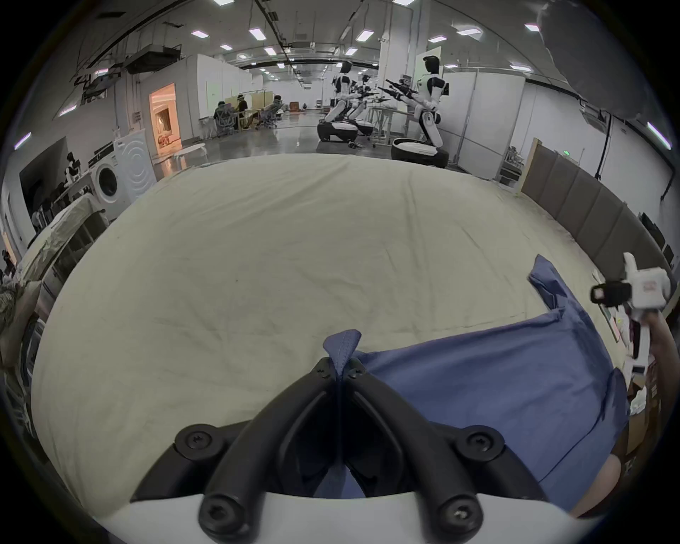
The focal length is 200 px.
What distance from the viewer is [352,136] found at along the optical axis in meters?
3.025

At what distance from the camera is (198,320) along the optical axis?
0.634 feet

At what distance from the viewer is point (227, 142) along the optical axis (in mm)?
3822

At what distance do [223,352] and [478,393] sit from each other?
25.3 centimetres

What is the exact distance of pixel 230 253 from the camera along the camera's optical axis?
276mm

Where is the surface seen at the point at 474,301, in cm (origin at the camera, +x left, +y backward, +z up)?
(-18.6, -23.9, -3.9)

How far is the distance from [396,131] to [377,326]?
5616 millimetres

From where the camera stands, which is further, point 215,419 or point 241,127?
point 241,127

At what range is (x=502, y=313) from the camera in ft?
0.735

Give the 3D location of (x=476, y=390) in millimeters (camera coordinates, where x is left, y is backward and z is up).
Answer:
(-129, -140, -111)

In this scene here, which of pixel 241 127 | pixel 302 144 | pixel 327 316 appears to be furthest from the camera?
pixel 241 127

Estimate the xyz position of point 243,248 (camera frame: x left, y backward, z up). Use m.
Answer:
(0.148, -0.284, 0.037)

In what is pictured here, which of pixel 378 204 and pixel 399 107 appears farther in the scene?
pixel 399 107

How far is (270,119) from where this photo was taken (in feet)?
15.920

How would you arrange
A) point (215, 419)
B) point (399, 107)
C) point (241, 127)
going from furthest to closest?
point (241, 127) → point (399, 107) → point (215, 419)

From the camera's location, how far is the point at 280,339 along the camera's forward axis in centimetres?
19.0

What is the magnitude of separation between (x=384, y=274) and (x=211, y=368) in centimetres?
23.2

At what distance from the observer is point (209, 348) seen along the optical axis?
0.173 meters

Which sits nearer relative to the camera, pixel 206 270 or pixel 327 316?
pixel 327 316

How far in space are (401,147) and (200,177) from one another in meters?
2.272

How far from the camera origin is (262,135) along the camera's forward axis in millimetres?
4143

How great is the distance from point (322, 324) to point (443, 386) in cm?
13.4

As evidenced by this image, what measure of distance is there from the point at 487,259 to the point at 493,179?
2809mm
